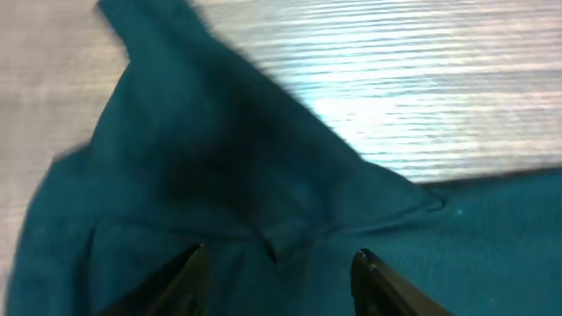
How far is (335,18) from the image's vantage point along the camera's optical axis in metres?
0.146

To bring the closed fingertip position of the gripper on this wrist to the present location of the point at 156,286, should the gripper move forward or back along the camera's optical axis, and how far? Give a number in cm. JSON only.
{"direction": "back", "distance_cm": 3.1}

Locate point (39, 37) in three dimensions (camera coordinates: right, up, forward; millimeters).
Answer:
(-123, 62, 143)

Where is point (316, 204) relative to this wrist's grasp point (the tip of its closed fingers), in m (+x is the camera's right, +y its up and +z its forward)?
(0.019, 0.010, 0.053)

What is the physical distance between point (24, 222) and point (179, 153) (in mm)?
85

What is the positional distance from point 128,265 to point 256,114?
10.5cm

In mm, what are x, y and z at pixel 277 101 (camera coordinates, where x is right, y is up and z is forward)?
(-3, 30, 147)

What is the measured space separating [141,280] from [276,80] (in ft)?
0.418

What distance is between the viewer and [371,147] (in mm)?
151

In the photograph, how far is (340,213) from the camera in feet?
0.486

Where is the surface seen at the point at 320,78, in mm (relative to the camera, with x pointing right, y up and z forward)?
(19, 42, 148)

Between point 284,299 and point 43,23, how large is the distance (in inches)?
7.46

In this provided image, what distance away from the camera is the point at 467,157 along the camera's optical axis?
0.498 feet

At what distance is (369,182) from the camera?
0.483 ft

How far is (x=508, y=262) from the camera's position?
0.510ft

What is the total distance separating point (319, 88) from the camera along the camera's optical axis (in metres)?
0.148

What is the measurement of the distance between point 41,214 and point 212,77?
0.366 ft

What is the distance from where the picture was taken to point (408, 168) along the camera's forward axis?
5.97 inches

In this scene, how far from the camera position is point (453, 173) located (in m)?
0.152

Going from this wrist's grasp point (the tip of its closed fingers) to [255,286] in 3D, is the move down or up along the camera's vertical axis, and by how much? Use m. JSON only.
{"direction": "down", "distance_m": 0.035}

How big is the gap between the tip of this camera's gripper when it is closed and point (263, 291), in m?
0.070

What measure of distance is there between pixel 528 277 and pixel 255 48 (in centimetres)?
19.4
